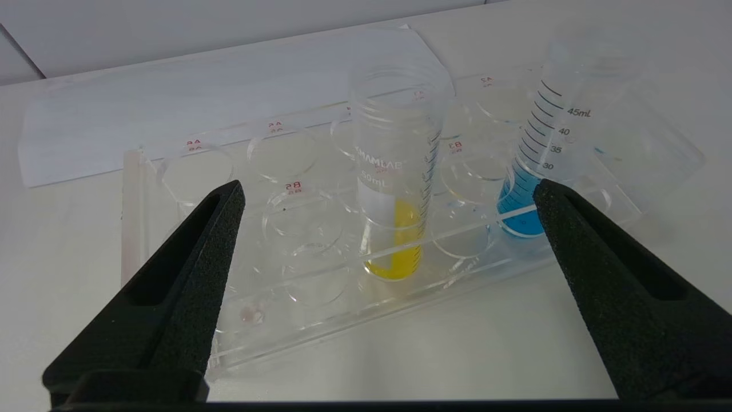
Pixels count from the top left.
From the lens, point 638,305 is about 7.3 centimeters away.
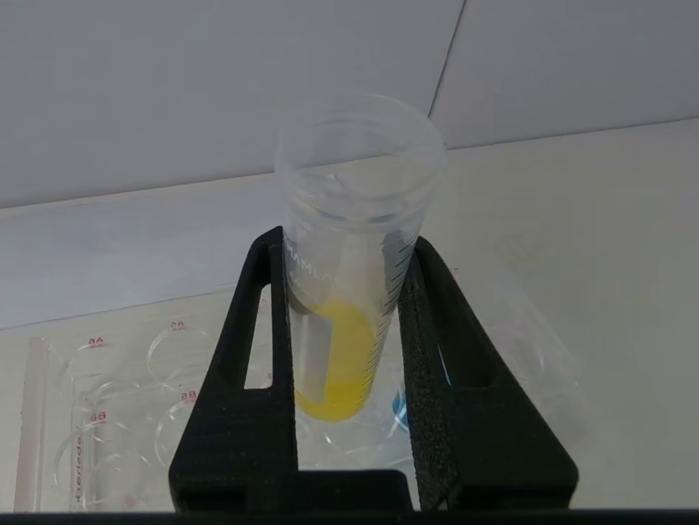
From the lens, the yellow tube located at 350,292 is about 10.8 centimeters away.
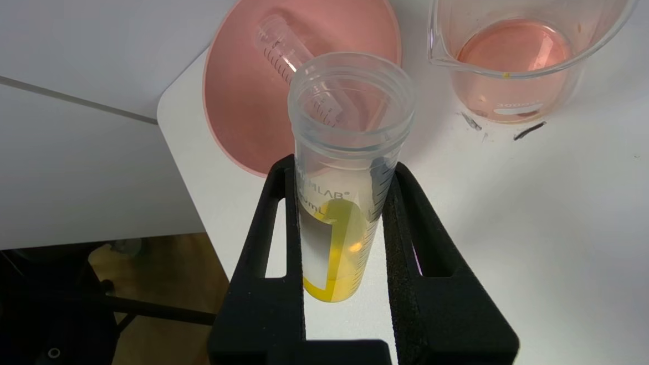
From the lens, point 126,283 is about 143.8 centimeters away.
